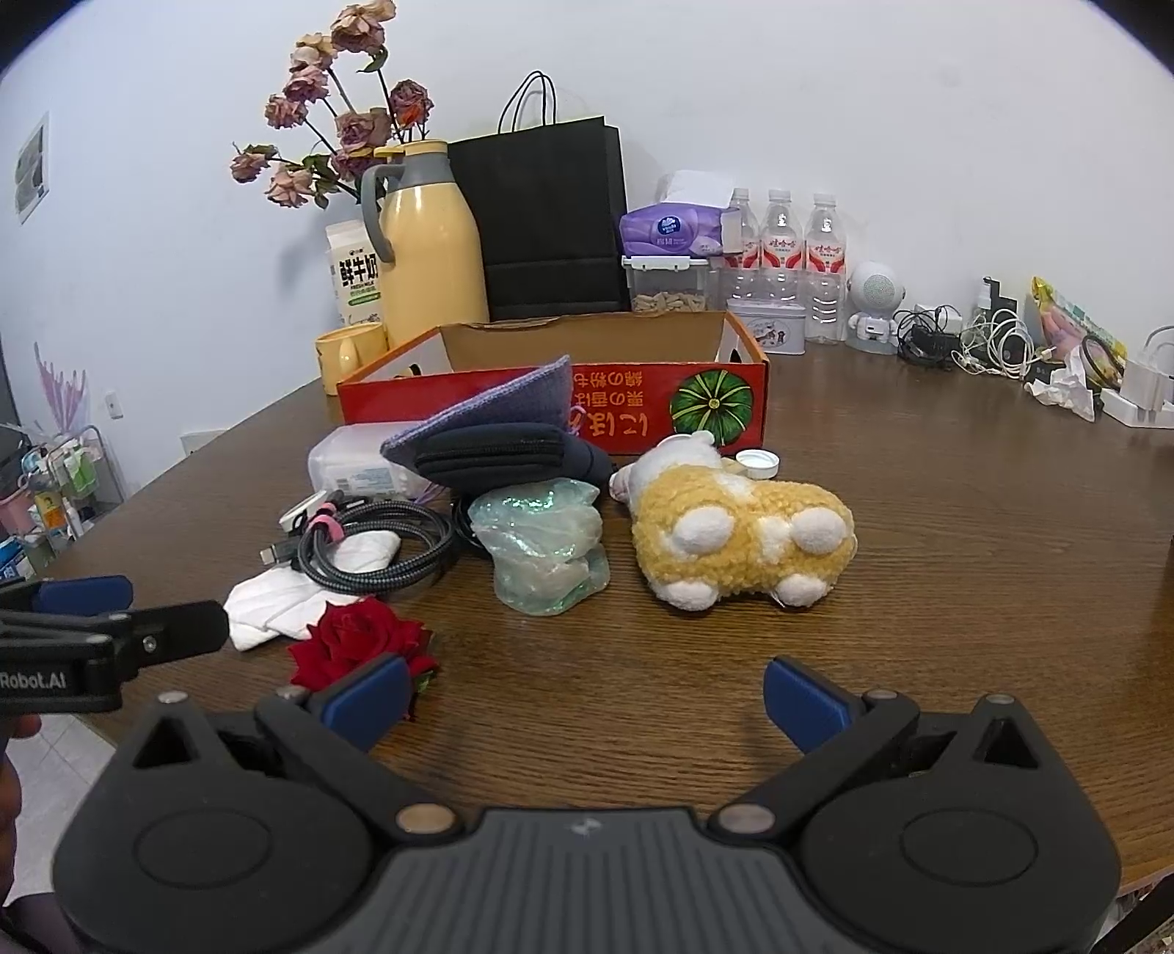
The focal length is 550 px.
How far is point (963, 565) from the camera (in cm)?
25.2
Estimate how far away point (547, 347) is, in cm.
57.8
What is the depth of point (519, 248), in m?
0.684
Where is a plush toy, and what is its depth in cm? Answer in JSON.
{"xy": [742, 529], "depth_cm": 22.0}
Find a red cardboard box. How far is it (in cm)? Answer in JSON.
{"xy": [624, 404], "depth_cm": 37.4}
